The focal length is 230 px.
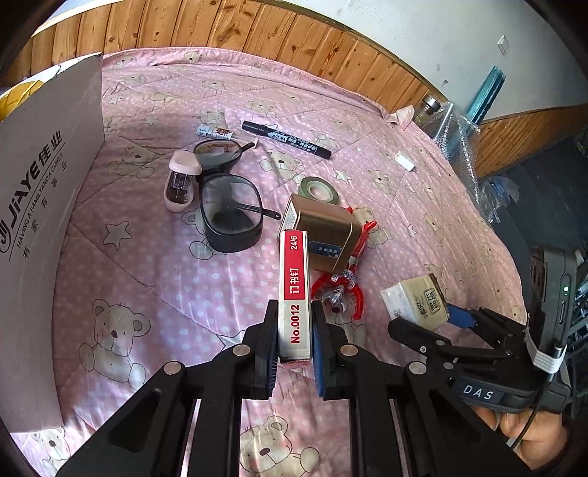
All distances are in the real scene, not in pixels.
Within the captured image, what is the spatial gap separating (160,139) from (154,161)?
0.043m

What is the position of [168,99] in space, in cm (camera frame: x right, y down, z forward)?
(-19.9, -23.9, 26.0)

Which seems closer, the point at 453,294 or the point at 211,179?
the point at 211,179

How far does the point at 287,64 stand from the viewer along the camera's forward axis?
1.449ft

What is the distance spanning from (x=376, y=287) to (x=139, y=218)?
0.228 m

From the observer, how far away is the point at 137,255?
14.2cm

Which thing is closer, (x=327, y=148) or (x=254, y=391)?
(x=254, y=391)

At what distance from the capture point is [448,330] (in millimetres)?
223

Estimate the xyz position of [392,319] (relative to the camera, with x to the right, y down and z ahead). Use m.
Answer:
(0.094, 0.067, 0.193)

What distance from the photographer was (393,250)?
0.838 feet

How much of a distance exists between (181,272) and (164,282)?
15 mm

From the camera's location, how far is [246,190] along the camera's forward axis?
193mm

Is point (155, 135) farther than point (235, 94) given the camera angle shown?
No

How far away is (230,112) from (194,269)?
26.1cm

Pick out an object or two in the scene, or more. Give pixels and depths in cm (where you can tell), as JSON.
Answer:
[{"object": "cardboard box", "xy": [40, 206]}, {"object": "staple box", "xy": [294, 290], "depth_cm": 10.3}]

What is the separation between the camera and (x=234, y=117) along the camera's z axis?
11.15 inches

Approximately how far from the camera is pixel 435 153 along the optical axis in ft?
1.902

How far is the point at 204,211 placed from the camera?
0.551ft
